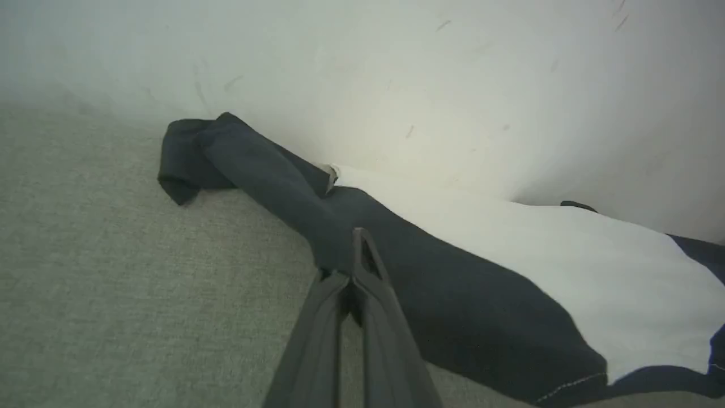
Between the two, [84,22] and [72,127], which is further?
[84,22]

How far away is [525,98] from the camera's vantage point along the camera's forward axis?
34.1 centimetres

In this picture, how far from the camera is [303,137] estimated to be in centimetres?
39.8

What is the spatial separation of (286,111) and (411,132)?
0.562ft

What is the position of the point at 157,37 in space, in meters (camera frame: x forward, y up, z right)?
(0.288, 0.171, -0.217)

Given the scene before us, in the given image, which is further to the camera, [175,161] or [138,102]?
[138,102]

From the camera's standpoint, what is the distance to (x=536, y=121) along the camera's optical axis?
37.0cm

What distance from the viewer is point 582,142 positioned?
0.40 metres

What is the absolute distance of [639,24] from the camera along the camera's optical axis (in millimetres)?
265

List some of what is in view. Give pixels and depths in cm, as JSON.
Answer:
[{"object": "white wall", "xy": [396, 68], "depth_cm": 31.2}]

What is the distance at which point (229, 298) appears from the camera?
17.0 centimetres

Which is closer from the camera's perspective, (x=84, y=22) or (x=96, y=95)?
(x=84, y=22)

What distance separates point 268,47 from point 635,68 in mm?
417

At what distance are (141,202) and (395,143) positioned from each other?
1.006 feet

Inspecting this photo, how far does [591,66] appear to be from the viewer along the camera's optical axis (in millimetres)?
305

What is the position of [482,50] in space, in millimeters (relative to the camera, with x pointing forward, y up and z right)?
(294, 157, 131)

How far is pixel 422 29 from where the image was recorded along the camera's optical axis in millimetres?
278

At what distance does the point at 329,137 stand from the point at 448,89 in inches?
6.65
